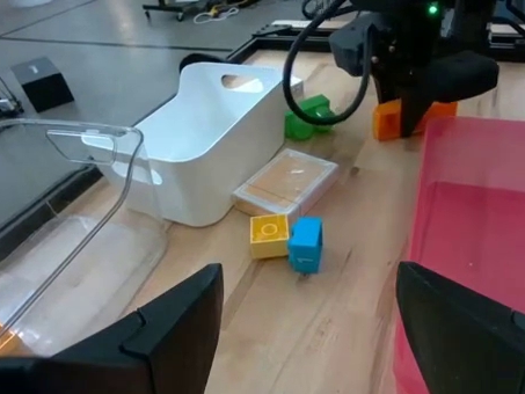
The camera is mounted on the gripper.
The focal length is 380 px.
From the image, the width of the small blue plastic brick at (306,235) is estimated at 2.6 cm.
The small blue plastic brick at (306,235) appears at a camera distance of 29.1 cm.
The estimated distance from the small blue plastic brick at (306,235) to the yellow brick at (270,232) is 3.7 cm.
